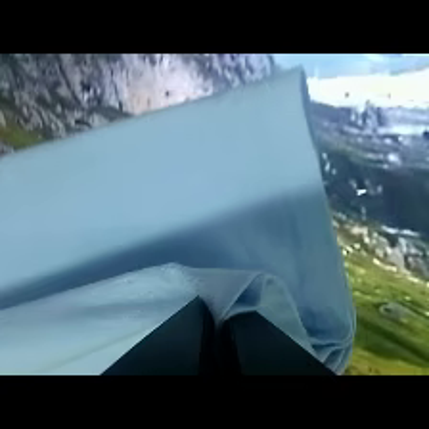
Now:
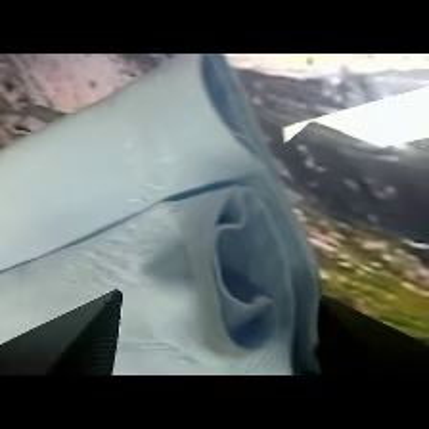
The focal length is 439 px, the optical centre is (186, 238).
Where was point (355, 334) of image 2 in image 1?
on the gripper
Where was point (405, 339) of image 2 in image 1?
on the gripper
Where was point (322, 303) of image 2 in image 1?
on the gripper
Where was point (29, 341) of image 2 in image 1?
on the gripper
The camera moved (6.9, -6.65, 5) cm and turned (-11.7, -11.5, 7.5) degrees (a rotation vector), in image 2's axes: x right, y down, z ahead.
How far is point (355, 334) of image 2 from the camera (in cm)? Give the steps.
Match in image 1: it moves with the camera, so can't triangulate
Depth by eye ≈ 12.7 cm
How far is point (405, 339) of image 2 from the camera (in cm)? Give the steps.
Match in image 1: it moves with the camera, so can't triangulate
Depth by eye ≈ 11.9 cm
